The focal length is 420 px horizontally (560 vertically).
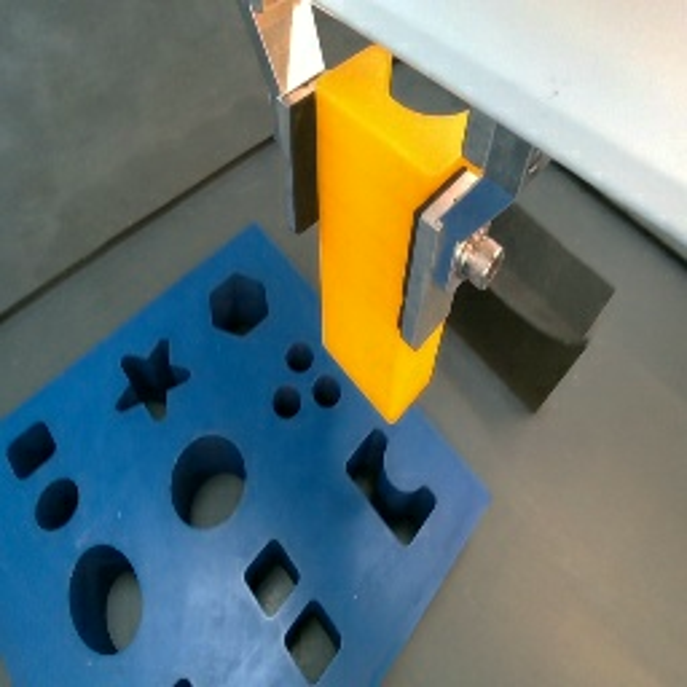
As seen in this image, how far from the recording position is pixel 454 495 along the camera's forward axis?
9.86 inches

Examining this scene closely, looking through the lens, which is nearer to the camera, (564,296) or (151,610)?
(151,610)

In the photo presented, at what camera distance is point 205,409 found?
0.859ft

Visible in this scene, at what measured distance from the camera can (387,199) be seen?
0.126m

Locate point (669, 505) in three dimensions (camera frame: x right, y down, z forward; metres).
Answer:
(0.249, 0.089, 0.310)

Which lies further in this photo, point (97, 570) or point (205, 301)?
point (205, 301)

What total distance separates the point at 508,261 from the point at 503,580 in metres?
0.214

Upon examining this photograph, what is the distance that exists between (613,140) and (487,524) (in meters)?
0.265

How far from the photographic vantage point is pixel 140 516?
23.2cm

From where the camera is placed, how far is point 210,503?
0.284m

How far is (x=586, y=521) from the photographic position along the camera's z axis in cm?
30.0

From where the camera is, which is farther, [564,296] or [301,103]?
[564,296]

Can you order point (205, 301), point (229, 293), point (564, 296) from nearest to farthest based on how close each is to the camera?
point (205, 301) → point (229, 293) → point (564, 296)

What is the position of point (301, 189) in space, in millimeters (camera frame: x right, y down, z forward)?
(-12, -41, 146)

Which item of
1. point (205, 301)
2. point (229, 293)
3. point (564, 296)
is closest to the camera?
point (205, 301)

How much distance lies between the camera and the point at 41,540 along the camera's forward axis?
8.79 inches

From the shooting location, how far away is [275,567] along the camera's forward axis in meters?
0.268

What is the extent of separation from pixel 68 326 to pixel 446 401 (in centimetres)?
30.8

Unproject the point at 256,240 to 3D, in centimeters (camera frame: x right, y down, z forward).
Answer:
(-6.1, -6.2, 32.4)

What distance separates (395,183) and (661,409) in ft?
1.134

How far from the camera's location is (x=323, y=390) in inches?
11.32

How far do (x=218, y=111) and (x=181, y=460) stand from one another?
27.5cm

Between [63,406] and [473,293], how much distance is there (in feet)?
0.954
